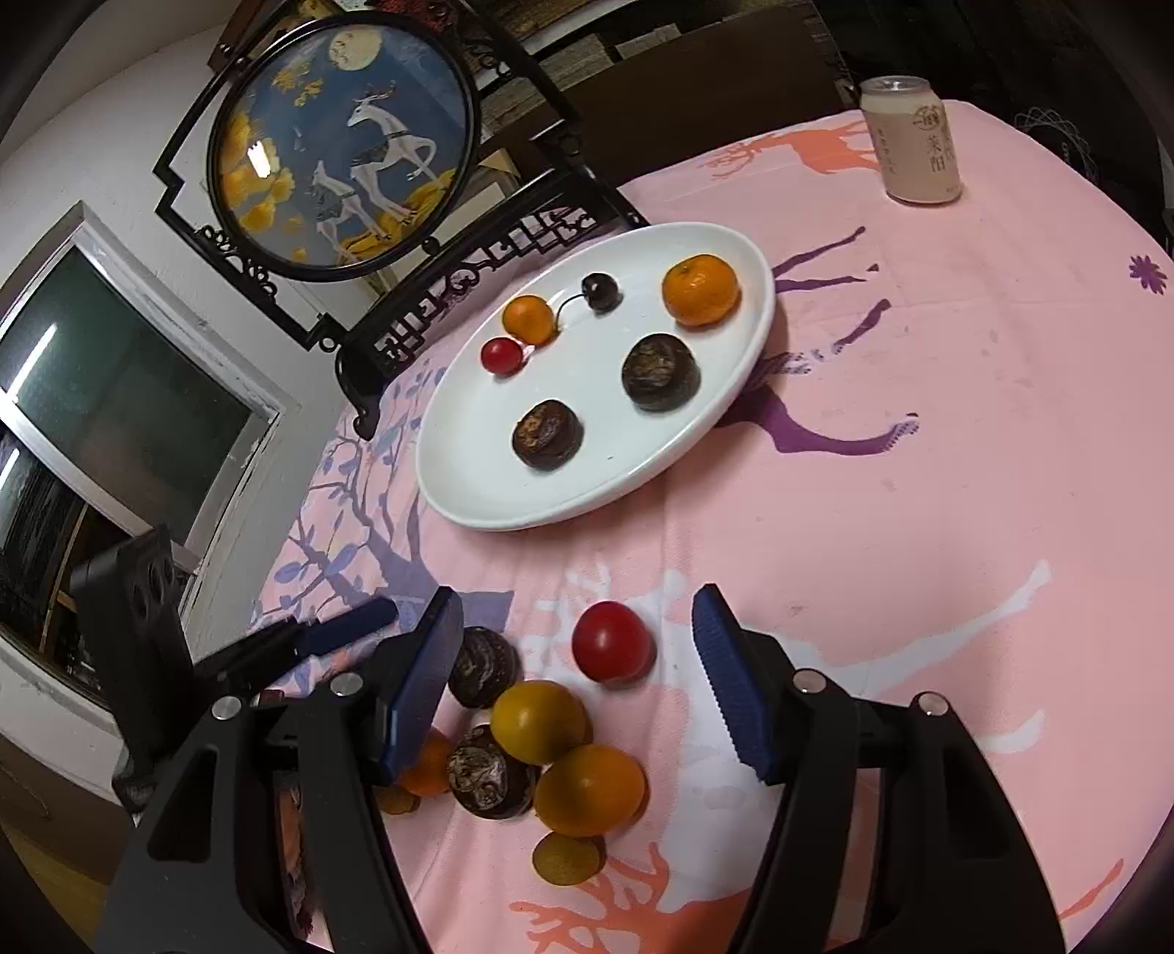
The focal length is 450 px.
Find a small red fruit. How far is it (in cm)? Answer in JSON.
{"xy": [501, 354], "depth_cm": 32.7}
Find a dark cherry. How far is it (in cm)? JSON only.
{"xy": [602, 290], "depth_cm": 30.6}
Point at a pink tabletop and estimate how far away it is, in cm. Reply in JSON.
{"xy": [954, 441], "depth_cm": 13.5}
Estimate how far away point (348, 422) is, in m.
0.55
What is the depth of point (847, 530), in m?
0.15
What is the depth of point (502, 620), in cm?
22.2
